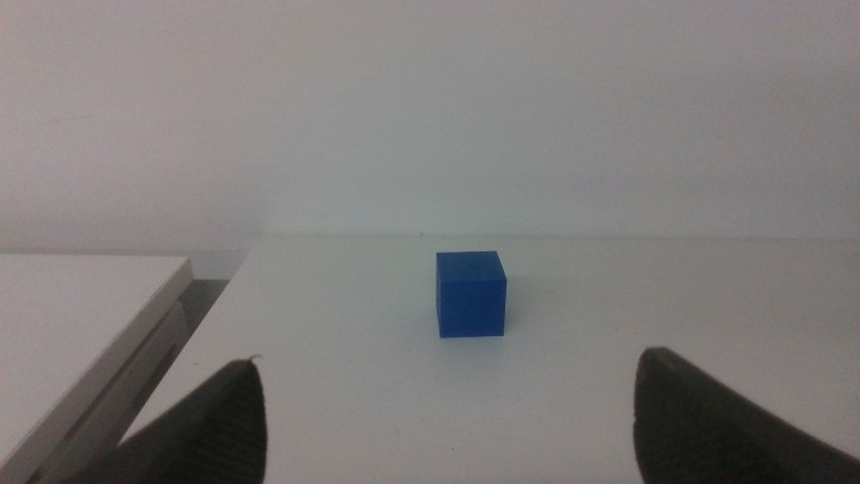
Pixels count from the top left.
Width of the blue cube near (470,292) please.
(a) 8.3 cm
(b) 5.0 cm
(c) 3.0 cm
(b)
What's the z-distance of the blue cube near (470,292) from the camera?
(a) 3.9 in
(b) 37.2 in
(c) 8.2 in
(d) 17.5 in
(d)
